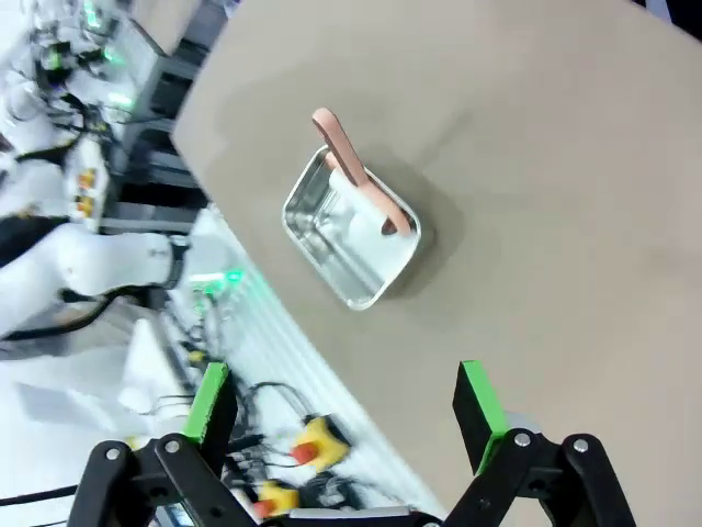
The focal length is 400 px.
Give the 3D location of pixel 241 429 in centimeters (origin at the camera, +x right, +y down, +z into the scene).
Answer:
(-26.4, 38.0, 87.7)

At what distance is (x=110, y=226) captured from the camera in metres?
1.785

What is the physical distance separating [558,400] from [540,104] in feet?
0.992

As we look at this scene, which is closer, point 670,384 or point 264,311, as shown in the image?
point 670,384

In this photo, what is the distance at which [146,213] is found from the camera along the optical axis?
81.30 inches

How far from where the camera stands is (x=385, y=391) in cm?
47.1

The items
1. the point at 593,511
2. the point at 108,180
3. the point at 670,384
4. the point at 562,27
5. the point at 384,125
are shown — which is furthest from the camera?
the point at 108,180

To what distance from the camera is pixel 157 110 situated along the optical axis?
5.728 feet

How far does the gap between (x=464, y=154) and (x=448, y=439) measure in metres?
0.321

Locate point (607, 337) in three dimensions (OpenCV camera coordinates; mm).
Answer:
(240, 63, 320)

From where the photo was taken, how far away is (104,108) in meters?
1.439

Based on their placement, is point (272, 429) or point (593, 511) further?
point (272, 429)

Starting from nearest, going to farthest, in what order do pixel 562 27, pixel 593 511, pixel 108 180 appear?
pixel 593 511
pixel 562 27
pixel 108 180

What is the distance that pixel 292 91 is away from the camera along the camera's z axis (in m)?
0.586

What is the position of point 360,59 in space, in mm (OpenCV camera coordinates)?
(11, -294, 506)

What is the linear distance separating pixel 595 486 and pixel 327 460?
0.651 metres

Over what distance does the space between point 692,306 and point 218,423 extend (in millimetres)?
384

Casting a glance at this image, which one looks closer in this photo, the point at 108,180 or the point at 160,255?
the point at 160,255

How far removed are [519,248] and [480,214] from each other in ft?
0.183

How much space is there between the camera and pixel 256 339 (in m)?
0.854

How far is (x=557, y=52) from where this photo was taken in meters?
0.346

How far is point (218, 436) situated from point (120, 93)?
6.068ft

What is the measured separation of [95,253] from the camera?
0.648 meters
